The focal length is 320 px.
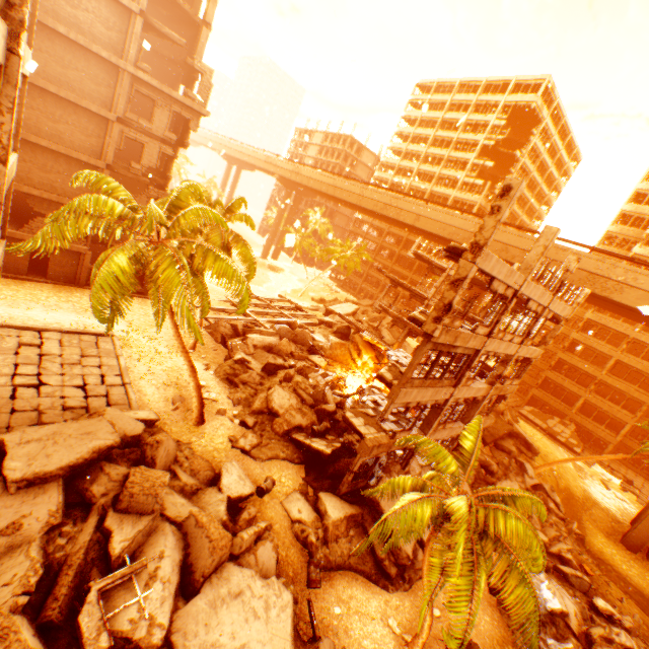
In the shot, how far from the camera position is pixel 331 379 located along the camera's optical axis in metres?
25.0

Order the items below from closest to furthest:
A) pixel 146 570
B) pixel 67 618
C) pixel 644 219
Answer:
pixel 67 618 → pixel 146 570 → pixel 644 219

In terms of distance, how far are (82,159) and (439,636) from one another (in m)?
31.7

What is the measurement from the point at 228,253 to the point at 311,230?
52.8 m

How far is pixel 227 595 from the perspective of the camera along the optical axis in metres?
9.72

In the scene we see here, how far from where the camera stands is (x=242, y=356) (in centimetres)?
2155

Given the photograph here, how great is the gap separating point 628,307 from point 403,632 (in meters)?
30.0

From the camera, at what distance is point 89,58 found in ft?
64.4

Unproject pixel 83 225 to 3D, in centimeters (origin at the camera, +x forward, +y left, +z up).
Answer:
(1216, 902, 370)

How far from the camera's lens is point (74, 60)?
63.4 ft

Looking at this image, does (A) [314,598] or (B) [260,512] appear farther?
(B) [260,512]

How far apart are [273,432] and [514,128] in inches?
2632

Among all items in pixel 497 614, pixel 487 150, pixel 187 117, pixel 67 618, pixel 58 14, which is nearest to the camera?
pixel 67 618

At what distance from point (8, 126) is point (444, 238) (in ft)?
131

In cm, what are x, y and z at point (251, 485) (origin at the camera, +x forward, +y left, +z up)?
(1398, 312, -693)

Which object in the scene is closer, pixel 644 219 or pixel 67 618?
pixel 67 618

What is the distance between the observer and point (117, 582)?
26.2 ft

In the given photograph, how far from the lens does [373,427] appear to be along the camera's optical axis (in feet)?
51.9

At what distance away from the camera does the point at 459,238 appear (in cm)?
3728

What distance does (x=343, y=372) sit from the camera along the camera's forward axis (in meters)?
28.2

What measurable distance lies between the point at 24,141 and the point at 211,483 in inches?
913

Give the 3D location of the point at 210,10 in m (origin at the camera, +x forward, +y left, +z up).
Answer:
(25.14, 8.84, 24.32)

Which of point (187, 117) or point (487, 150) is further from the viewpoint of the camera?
point (487, 150)
